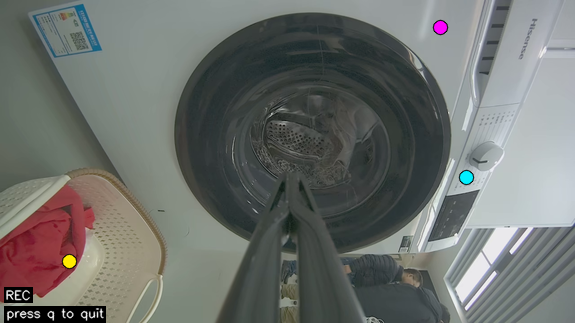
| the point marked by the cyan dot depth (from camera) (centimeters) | 45 |
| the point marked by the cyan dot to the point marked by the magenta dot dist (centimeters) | 31 |
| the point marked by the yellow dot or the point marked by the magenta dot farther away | point marked by the yellow dot |
